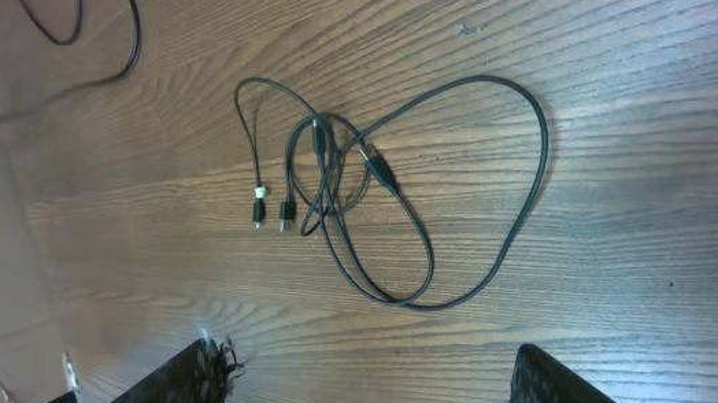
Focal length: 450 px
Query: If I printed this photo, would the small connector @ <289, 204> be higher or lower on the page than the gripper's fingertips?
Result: higher
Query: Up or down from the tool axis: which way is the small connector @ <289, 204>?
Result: down
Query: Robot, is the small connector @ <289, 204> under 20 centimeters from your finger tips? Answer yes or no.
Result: no
